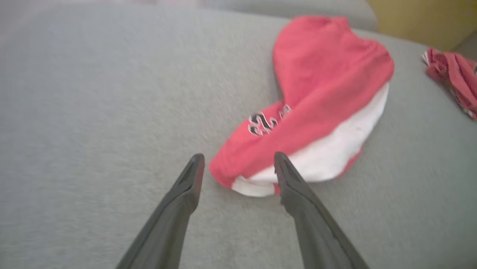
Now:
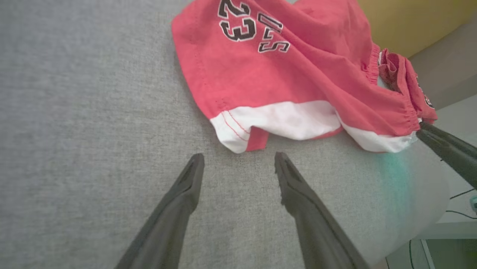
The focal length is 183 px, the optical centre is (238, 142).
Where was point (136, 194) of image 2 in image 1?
[259, 213]
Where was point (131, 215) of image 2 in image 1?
[259, 226]
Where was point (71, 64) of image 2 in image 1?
[210, 143]
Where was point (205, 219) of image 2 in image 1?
hidden
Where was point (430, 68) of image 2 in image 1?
out of view
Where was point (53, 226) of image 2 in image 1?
[223, 235]
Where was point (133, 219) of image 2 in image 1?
[261, 229]
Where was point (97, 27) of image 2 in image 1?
[216, 117]
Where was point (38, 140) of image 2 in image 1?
[207, 189]
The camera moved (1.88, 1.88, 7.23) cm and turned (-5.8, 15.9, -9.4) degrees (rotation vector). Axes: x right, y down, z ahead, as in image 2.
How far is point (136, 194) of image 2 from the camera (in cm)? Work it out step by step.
Match in image 1: (259, 213)
Lens distortion: small
With the camera's turn undone = (259, 213) rotated by (5.8, -15.9, 9.4) degrees = (198, 192)
Shift in x = 198 - 136 = 62 px
Pixels from centre = 198 - 238 = -40 px
Depth = (focal length · move right - pixels from centre · move ahead) / shift = (183 · 1.88 - (-40) · 7.23) / 62 = (344.04 - (-289.2)) / 62 = 633.24 / 62 = 10.2 cm
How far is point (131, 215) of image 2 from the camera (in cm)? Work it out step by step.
Match in image 1: (259, 226)
Lens distortion: small
With the camera's turn undone = (259, 226) rotated by (5.8, -15.9, 9.4) degrees = (196, 204)
Shift in x = 196 - 131 = 65 px
Pixels from centre = 196 - 238 = -42 px
Depth = (focal length · move right - pixels from centre · move ahead) / shift = (183 · 1.88 - (-42) · 7.23) / 65 = (344.04 - (-303.66)) / 65 = 647.7 / 65 = 10.0 cm
